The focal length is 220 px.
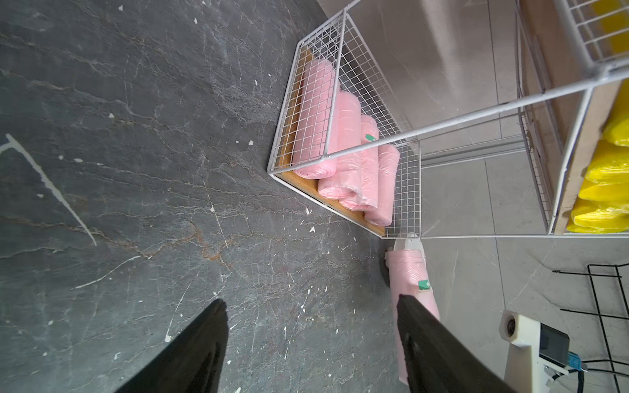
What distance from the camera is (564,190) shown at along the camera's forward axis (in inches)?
7.60

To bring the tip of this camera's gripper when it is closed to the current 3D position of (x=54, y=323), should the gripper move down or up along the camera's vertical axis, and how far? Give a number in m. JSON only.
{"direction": "down", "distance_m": 0.021}

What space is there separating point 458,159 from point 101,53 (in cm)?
85.1

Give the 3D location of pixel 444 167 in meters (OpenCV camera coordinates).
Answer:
(0.451, -0.066, 0.762)

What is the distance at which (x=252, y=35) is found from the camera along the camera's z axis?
258 mm

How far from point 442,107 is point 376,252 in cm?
41.2

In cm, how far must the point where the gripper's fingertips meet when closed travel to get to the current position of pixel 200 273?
13.1

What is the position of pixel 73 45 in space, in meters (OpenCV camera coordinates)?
(-0.156, -0.087, 0.142)

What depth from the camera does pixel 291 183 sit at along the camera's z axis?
10.48 inches

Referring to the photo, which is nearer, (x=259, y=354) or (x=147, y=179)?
(x=147, y=179)

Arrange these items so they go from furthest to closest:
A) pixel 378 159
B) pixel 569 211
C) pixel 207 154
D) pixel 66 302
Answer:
pixel 378 159 > pixel 569 211 > pixel 207 154 > pixel 66 302

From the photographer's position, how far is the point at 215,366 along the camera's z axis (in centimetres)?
8.7

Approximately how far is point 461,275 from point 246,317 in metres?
0.654

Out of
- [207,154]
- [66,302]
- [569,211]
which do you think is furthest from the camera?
[569,211]

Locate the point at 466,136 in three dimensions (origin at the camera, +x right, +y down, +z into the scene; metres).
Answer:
(0.467, -0.148, 0.671)

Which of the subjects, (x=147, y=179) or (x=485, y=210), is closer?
(x=147, y=179)

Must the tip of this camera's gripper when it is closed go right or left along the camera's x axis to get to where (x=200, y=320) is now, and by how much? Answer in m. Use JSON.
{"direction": "left", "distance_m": 0.042}

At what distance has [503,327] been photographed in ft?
0.838

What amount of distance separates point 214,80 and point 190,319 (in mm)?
200

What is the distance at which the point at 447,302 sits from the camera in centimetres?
62.9

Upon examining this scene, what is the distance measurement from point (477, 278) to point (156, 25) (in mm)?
803

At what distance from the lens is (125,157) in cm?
15.6

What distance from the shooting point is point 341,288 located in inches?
13.04

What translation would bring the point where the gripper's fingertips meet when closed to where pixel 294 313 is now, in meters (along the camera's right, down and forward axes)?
(-0.023, 0.085, 0.159)

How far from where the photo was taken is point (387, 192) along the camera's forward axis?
0.367 meters

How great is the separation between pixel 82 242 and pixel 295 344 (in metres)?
0.216

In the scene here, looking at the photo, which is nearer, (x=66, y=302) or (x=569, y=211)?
(x=66, y=302)
